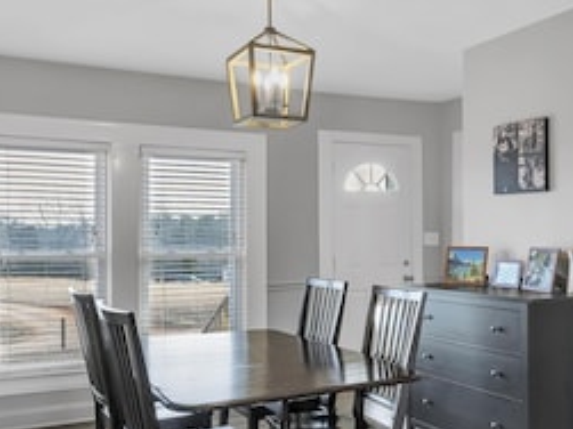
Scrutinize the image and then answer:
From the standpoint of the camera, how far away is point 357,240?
18.5ft

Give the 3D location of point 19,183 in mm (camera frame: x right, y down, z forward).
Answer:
(-1711, -195, 4620)

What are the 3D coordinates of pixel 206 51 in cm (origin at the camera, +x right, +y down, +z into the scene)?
(-49, -102, 442)

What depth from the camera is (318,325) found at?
3.77 metres

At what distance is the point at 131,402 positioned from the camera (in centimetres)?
255

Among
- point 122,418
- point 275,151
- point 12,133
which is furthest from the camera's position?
point 275,151

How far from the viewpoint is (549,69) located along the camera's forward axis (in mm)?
3769

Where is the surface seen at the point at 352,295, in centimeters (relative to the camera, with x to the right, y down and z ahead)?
(55, 66, 563)

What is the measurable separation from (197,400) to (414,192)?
3879 mm

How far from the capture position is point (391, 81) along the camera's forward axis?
523cm

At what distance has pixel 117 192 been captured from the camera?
15.8ft

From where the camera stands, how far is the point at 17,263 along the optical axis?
4.60 metres

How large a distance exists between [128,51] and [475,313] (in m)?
2.64

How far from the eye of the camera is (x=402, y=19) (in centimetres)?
378

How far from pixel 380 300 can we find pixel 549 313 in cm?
82

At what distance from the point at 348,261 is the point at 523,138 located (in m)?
2.06

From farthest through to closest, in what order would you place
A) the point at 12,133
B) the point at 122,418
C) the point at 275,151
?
1. the point at 275,151
2. the point at 12,133
3. the point at 122,418

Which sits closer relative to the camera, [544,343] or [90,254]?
[544,343]

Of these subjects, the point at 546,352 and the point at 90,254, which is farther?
the point at 90,254

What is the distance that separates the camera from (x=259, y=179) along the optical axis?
5264mm

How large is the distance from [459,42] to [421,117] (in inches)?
70.2

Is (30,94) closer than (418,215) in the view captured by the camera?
Yes

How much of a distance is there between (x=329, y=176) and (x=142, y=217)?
59.8 inches
